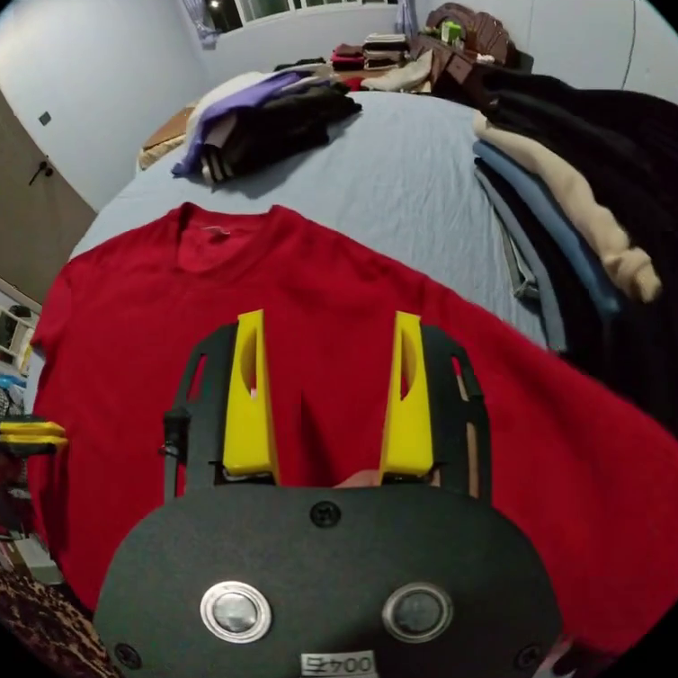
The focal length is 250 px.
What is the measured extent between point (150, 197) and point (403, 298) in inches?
21.94

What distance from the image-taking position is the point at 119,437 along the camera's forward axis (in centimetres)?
21.4

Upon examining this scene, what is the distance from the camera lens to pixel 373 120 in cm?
37.9

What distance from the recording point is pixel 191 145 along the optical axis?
323 millimetres

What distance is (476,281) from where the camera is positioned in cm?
23.7

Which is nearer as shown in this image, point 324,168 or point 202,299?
point 202,299

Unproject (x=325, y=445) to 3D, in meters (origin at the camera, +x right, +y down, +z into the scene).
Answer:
(-0.011, 0.087, 0.195)

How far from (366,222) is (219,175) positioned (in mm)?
276

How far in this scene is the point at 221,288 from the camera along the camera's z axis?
0.860ft

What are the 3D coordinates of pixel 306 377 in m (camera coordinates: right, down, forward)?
(-0.029, 0.033, 0.217)

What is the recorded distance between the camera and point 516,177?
0.196m

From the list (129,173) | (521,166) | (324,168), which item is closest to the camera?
(521,166)

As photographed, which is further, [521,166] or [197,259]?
[197,259]

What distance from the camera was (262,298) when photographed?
0.250 meters

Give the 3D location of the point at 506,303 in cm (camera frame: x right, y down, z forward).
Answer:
(17.3, -3.5, 22.4)

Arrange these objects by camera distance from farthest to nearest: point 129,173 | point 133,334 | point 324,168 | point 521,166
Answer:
1. point 129,173
2. point 324,168
3. point 133,334
4. point 521,166

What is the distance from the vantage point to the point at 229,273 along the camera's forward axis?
0.873ft

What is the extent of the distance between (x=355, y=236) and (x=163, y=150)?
6.239 ft

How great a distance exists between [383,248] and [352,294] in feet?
0.237

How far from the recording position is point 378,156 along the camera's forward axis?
0.328 meters

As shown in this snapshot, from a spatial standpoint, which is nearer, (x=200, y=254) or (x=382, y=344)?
(x=382, y=344)

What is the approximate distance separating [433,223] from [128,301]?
42.7 centimetres

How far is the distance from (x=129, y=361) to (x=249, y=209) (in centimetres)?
26.5
